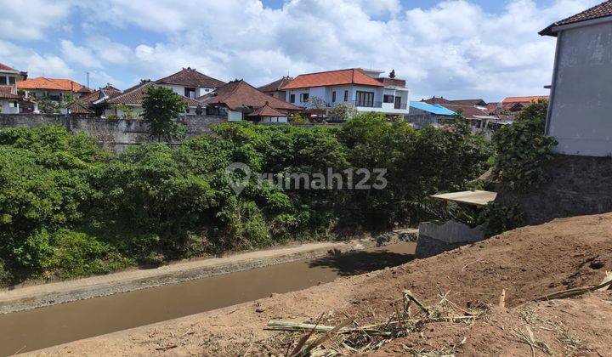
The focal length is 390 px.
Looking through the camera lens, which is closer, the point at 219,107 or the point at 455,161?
the point at 455,161

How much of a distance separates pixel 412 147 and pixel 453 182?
2253 millimetres

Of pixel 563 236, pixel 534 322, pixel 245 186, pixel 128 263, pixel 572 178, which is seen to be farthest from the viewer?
pixel 245 186

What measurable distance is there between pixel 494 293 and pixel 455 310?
164 cm

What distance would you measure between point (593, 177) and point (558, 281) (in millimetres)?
4633

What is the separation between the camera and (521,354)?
315 centimetres

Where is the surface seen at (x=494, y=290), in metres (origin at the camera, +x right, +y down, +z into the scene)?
(2.86, 1.70, 5.88)

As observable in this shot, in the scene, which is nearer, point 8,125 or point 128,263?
point 128,263

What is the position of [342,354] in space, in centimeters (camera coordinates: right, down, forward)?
(36, 172, 377)

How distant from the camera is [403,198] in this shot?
53.3 ft

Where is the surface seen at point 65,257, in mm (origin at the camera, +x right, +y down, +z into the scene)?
(-6414, 2123, 10344)

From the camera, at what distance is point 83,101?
29500mm

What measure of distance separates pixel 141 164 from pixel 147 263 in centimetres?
297

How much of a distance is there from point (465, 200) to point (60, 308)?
435 inches

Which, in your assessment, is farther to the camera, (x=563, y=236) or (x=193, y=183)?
(x=193, y=183)

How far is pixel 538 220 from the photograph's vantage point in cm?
959

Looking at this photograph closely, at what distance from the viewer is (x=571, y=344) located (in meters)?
3.33

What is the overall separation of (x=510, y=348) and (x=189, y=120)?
18.3 m

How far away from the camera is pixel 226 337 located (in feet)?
18.4

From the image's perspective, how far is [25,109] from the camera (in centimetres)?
2775

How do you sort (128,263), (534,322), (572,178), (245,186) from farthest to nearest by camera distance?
1. (245,186)
2. (128,263)
3. (572,178)
4. (534,322)

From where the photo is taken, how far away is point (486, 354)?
3180 mm

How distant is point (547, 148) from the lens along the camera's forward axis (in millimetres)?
9391
